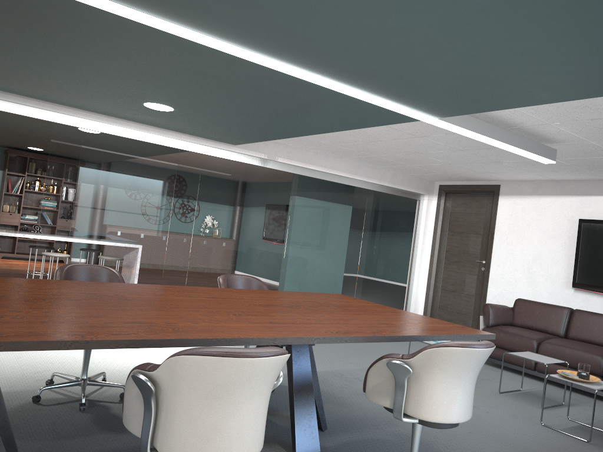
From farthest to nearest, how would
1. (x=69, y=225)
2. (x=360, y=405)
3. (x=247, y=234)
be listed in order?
(x=247, y=234) > (x=69, y=225) > (x=360, y=405)

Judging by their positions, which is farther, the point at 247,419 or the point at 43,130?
the point at 43,130

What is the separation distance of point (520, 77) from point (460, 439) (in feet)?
7.03

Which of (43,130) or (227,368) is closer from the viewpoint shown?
(227,368)

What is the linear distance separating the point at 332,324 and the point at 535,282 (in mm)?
4870

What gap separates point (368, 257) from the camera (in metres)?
7.40

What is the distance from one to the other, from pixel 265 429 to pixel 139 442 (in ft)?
2.34

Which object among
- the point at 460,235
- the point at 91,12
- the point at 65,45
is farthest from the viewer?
the point at 460,235

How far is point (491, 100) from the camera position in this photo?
119 inches

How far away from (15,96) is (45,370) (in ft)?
8.35

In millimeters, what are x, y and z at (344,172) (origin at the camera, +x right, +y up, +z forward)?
(566, 714, 6920)

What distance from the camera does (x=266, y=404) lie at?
1698 mm

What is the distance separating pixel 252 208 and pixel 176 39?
3.64 meters

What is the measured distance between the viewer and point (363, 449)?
9.37 ft

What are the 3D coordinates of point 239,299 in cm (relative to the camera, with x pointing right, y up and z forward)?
(-36, -42, 301)

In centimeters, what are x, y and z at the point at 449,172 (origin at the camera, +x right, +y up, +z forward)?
(197, 71, 693)

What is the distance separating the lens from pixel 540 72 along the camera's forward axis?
2480 millimetres

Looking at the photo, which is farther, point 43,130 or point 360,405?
point 43,130

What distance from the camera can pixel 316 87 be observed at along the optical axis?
10.5ft

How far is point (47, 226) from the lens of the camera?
16.2ft

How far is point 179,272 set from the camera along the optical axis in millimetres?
5745

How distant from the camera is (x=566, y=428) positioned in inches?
146

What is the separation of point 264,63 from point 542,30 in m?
1.40
